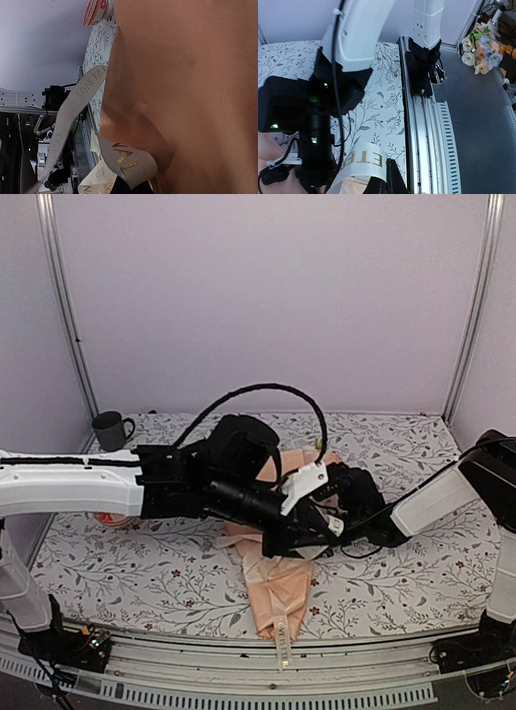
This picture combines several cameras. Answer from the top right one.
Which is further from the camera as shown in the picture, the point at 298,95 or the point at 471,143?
the point at 471,143

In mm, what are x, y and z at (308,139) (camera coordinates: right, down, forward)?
(-114, 65, 173)

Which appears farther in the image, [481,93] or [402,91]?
[481,93]

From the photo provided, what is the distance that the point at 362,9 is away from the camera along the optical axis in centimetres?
11.7

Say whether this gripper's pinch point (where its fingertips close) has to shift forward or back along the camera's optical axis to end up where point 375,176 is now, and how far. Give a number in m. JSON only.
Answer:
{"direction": "back", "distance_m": 0.025}

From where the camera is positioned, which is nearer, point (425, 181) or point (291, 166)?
point (291, 166)

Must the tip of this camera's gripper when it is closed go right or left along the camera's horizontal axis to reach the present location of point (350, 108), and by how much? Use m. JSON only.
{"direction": "left", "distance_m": 0.049}

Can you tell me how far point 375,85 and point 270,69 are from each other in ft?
1.390

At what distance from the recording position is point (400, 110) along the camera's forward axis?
367 millimetres

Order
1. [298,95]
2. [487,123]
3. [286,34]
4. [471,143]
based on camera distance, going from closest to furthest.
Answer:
[298,95], [471,143], [487,123], [286,34]

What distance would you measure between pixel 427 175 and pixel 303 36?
725 millimetres

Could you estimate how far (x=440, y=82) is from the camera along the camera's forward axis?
44.2 cm

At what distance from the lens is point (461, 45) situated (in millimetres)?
548

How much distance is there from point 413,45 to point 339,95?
25.5 cm

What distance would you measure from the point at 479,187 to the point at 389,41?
2.137 feet

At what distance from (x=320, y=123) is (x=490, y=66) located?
2.118 ft

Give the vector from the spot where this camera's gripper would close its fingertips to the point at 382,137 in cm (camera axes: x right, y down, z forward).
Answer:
(-0.9, 5.1, 22.7)

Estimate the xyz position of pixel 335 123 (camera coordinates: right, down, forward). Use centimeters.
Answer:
(-12.7, 7.1, 32.6)

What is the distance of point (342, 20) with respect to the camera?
0.129 m

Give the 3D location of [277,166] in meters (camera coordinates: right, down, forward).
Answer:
(-0.178, 0.117, 0.154)

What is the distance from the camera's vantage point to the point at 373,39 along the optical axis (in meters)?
0.153

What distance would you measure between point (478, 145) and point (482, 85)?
0.269 metres

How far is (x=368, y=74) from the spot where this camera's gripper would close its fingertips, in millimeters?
123

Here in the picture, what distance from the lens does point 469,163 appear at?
11.60 inches

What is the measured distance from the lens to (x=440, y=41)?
30.9 centimetres

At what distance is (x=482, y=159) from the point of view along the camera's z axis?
0.301 meters

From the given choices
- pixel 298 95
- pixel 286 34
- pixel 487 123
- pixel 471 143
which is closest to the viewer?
pixel 298 95
